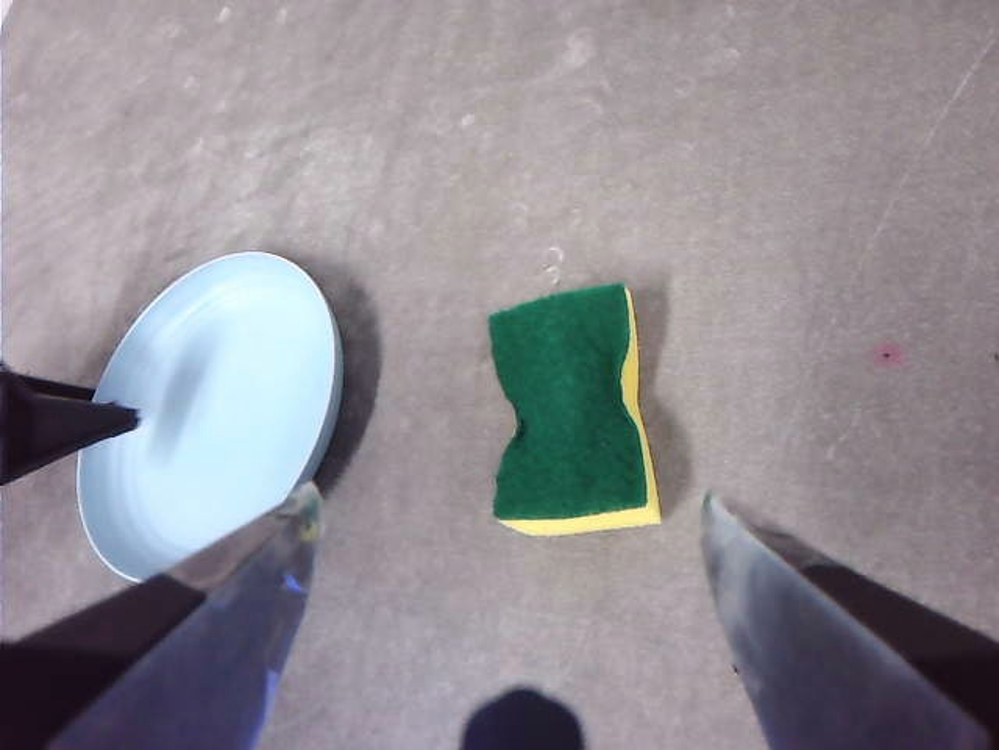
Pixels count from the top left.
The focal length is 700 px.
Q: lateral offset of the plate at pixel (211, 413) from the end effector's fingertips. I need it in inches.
Left 7.3 inches.

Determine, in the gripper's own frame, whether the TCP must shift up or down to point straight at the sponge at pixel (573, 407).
Down.

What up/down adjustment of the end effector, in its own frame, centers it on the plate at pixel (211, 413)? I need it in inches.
Down 4.3 inches.

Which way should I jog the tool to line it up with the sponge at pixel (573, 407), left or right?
Right.

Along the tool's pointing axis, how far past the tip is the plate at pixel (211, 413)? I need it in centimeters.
~28.6 centimeters.

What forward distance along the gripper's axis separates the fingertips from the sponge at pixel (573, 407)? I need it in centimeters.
~15.6 centimeters.

